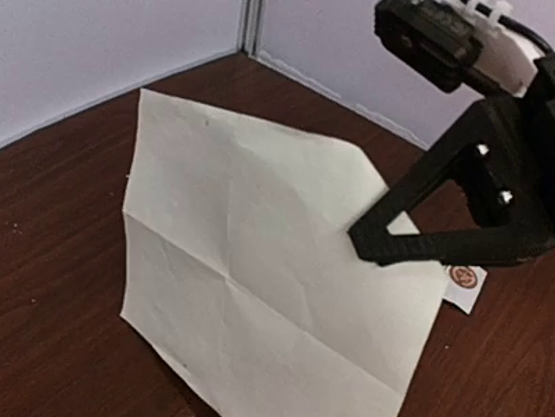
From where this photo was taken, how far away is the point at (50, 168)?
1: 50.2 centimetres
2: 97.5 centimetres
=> 1: 50.2 centimetres
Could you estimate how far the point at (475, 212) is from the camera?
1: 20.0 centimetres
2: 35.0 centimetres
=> 1: 20.0 centimetres
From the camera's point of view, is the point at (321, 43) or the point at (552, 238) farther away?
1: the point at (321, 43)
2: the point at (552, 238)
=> 1: the point at (321, 43)
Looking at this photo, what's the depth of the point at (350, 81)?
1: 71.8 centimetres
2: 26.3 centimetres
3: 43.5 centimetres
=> 1: 71.8 centimetres
